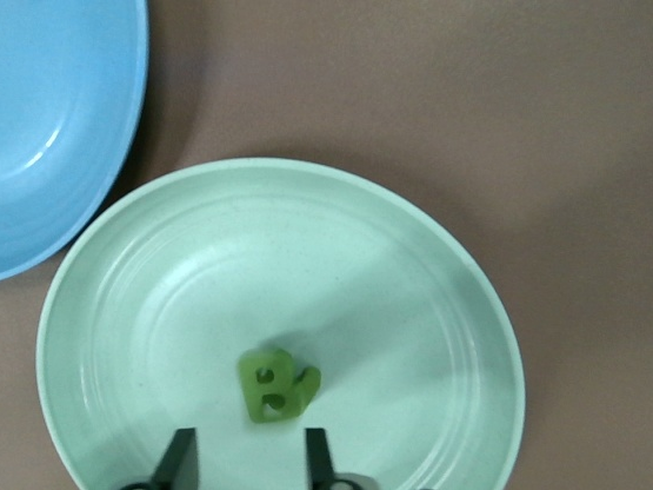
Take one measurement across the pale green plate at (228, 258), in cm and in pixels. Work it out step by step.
Actual span ~ 19.3 cm
Edges: (45, 413), (499, 302)
Apparent span = sqrt((499 - 45)**2 + (413 - 302)**2) = 467 px
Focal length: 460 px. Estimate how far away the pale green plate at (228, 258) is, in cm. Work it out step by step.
Distance from the camera = focal length * actual span / apparent span = 460 * 19.3 / 467 = 19.0 cm
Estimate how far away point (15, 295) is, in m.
0.22
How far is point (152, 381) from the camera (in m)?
0.22
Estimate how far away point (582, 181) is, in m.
0.17
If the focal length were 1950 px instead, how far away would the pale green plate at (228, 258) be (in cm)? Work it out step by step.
Distance from the camera = focal length * actual span / apparent span = 1950 * 19.3 / 467 = 80.6 cm
